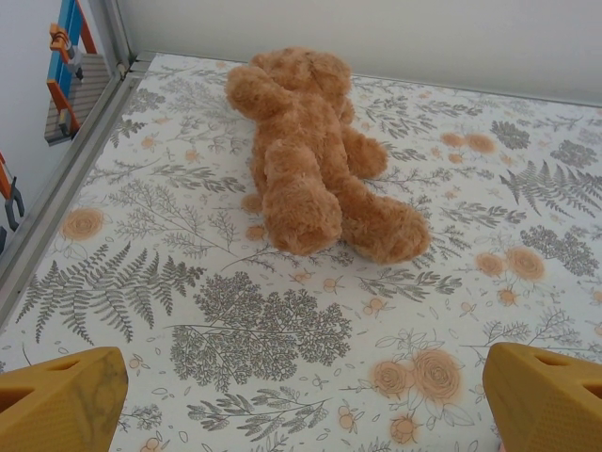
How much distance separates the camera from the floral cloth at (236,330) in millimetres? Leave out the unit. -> 325
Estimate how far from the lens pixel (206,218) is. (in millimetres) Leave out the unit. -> 393
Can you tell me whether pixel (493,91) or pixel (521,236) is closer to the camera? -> pixel (521,236)
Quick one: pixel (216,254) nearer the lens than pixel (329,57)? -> yep
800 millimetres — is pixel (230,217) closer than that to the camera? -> yep
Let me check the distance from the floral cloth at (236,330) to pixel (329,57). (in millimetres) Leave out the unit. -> 322
